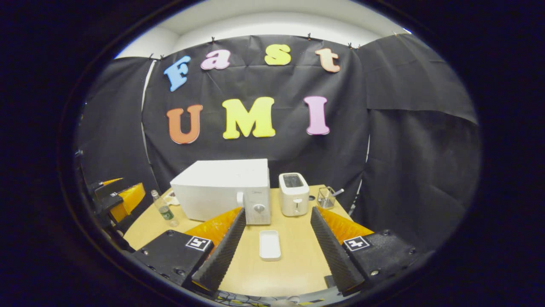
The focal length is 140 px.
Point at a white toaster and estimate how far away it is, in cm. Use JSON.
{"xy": [294, 194], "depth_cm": 57.3}
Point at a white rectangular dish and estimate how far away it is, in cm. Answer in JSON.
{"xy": [270, 245], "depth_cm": 41.8}
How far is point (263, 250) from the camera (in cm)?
39.0
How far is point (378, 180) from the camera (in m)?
0.78
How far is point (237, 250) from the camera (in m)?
0.39
